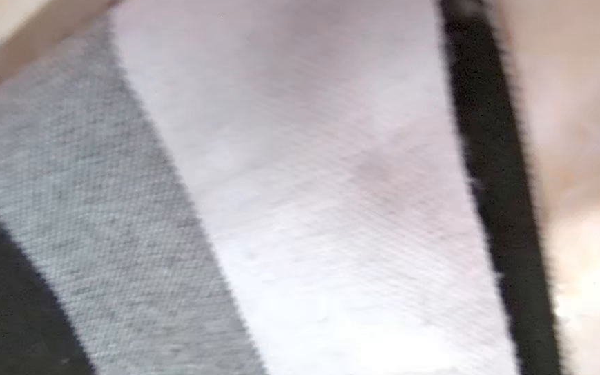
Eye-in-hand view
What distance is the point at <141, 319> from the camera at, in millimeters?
Roughly 161 millimeters
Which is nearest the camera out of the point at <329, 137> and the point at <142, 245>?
The point at <329, 137>
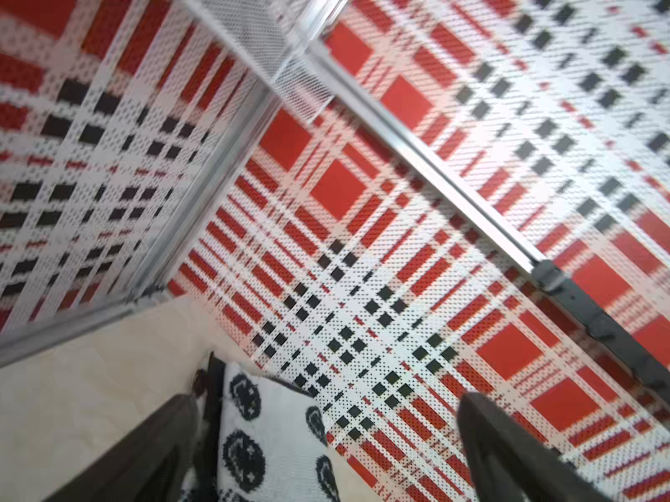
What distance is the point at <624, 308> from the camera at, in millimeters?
Roughly 423 millimeters
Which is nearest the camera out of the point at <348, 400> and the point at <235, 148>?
The point at <235, 148>
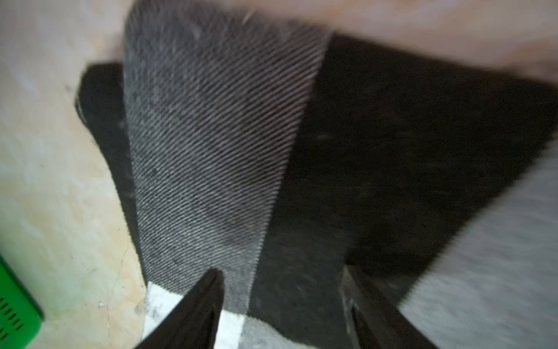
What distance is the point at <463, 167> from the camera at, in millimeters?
Roughly 76 millimeters
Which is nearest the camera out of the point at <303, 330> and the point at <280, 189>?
The point at <280, 189>
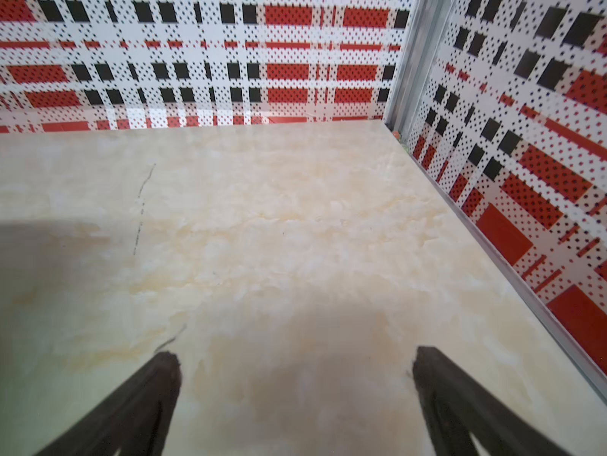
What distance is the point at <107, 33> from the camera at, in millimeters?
Roughly 336 millimeters
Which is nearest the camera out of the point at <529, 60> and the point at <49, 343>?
The point at <49, 343>
